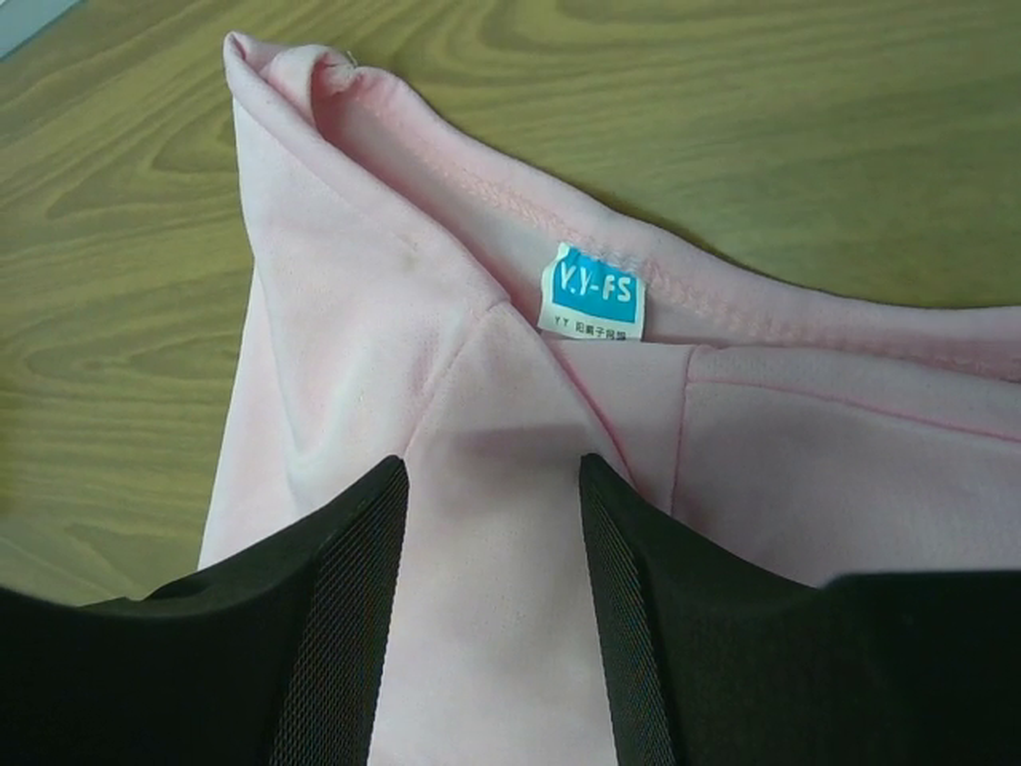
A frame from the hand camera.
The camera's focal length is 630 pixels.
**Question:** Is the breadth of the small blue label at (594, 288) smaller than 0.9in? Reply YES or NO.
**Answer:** YES

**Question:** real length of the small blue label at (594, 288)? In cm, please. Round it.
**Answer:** 2cm

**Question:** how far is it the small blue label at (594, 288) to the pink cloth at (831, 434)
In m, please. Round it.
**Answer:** 0.05m

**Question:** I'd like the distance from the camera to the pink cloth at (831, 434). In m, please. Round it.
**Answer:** 0.12m

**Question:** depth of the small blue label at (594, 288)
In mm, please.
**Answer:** 134mm

